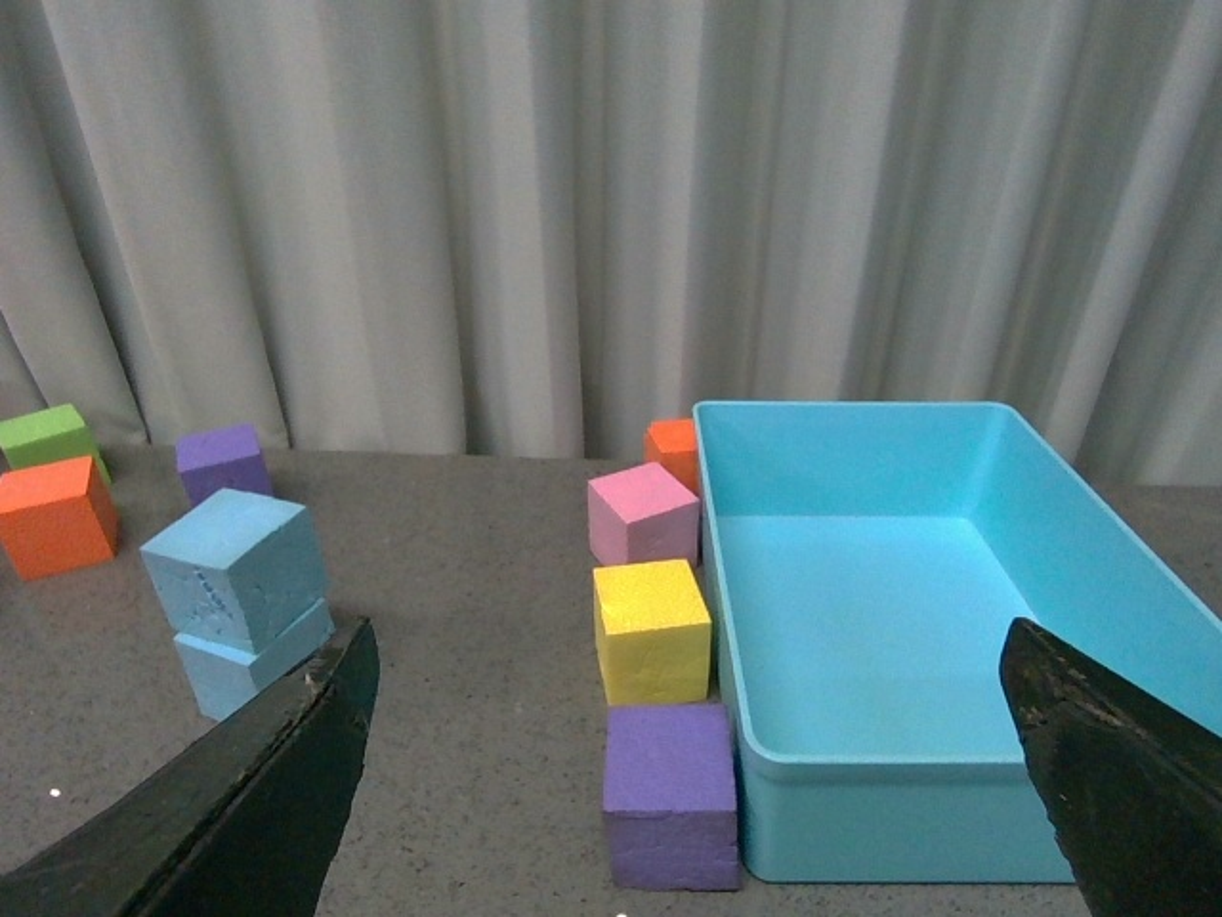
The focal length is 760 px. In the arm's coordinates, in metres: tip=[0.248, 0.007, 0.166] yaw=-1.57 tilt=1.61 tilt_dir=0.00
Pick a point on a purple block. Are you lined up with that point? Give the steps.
Purple block: at (669, 782)
Where the gripper would land if lowered straight down: below the picture
Offset right in the picture ≈ 0.011 m
Offset up in the picture ≈ 0.157 m
Picture right, in the arm's axes = (cos(yaw), sin(yaw)) = (cos(-1.57), sin(-1.57)) = (0.001, -1.000)
Picture up, in the arm's axes = (-sin(yaw), cos(yaw)) = (1.000, 0.001)
Move = offset right × picture right + offset up × picture up = 0.011 × (0.001, -1.000) + 0.157 × (1.000, 0.001) = (0.157, -0.011) m
New position = tip + move = (0.248, 0.007) + (0.157, -0.011) = (0.405, -0.004) m
Distance to move = √(0.157² + (-0.011)²) = 0.157 m
Lined up (within 0.02 m)? 0.157 ≥ 0.02, so no
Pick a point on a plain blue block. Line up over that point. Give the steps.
Plain blue block: at (226, 677)
Where the gripper would land if lowered straight down: below the picture
Offset right in the picture ≈ -0.229 m
Offset up in the picture ≈ 0.237 m
Picture right, in the arm's axes = (cos(yaw), sin(yaw)) = (cos(-1.57), sin(-1.57)) = (0.001, -1.000)
Picture up, in the arm's axes = (-sin(yaw), cos(yaw)) = (1.000, 0.001)
Move = offset right × picture right + offset up × picture up = -0.229 × (0.001, -1.000) + 0.237 × (1.000, 0.001) = (0.237, 0.229) m
New position = tip + move = (0.248, 0.007) + (0.237, 0.229) = (0.485, 0.236) m
Distance to move = √(0.237² + 0.229²) = 0.330 m
Lined up to begin with (within 0.02 m)? 0.330 ≥ 0.02, so no
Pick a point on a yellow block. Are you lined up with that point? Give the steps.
Yellow block: at (652, 616)
Where the gripper would land if lowered straight down: below the picture
Offset right in the picture ≈ 0.008 m
Offset up in the picture ≈ 0.263 m
Picture right, in the arm's axes = (cos(yaw), sin(yaw)) = (cos(-1.57), sin(-1.57)) = (0.001, -1.000)
Picture up, in the arm's axes = (-sin(yaw), cos(yaw)) = (1.000, 0.001)
Move = offset right × picture right + offset up × picture up = 0.008 × (0.001, -1.000) + 0.263 × (1.000, 0.001) = (0.263, -0.008) m
New position = tip + move = (0.248, 0.007) + (0.263, -0.008) = (0.511, -0.001) m
Distance to move = √(0.263² + (-0.008)²) = 0.263 m
Lined up (within 0.02 m)? 0.263 ≥ 0.02, so no
